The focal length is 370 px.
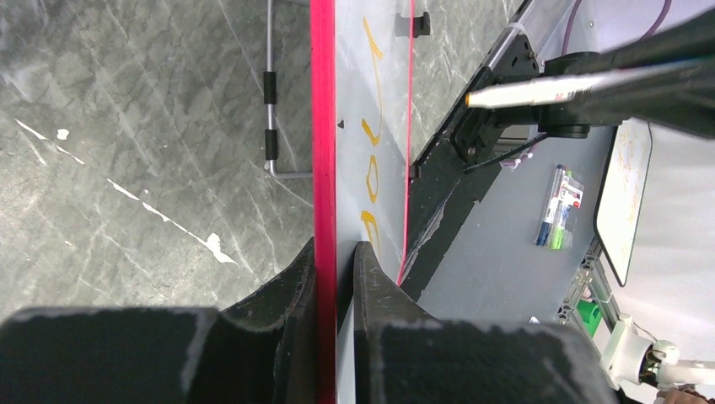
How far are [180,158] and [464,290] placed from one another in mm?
408

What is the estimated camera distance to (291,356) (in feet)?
0.224

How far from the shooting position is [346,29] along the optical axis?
0.357 ft

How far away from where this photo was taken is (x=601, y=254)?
0.773 metres

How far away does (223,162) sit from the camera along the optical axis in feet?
0.979

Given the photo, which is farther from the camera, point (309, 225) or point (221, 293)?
point (309, 225)

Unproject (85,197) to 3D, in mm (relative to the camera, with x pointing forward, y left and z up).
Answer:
(248, 187, 5)

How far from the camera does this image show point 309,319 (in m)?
0.091

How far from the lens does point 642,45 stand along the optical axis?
0.151 metres

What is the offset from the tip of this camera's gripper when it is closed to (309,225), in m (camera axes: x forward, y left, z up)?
(0.207, 0.040, -0.004)

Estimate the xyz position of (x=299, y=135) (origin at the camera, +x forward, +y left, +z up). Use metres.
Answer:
(0.334, 0.052, 0.064)

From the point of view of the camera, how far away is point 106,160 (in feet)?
0.824

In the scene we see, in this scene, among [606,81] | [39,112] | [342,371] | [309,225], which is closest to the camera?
[342,371]

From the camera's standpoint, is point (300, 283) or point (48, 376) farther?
point (300, 283)

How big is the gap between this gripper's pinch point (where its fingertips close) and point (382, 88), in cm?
8.2

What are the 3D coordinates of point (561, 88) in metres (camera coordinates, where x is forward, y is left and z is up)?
(0.165, -0.094, 0.053)

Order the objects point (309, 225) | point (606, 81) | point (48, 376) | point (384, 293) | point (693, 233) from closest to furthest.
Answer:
point (48, 376)
point (384, 293)
point (606, 81)
point (309, 225)
point (693, 233)

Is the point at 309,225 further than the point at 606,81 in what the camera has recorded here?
Yes

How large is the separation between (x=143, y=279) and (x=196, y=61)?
0.563 ft

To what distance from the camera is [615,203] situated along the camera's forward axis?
733 millimetres

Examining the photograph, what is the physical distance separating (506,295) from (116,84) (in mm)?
580

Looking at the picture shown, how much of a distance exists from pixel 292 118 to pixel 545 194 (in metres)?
0.476

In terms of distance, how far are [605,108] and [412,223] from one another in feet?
0.928

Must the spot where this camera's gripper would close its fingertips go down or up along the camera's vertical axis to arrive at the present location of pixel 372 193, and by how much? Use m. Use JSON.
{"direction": "up", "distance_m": 0.023}

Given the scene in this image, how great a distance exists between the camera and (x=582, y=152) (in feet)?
2.188

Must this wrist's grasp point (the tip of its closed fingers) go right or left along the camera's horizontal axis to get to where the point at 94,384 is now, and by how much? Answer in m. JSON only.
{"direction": "left", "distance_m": 0.016}

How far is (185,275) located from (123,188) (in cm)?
8.2
